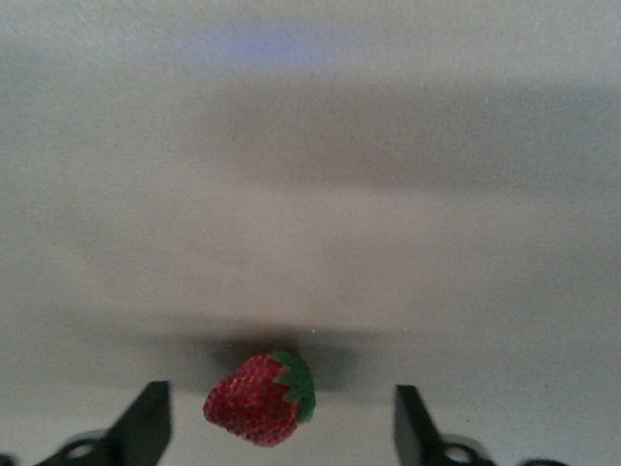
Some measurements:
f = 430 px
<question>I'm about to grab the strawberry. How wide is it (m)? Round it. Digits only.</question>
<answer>0.03</answer>
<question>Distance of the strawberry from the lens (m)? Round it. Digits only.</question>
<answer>0.15</answer>
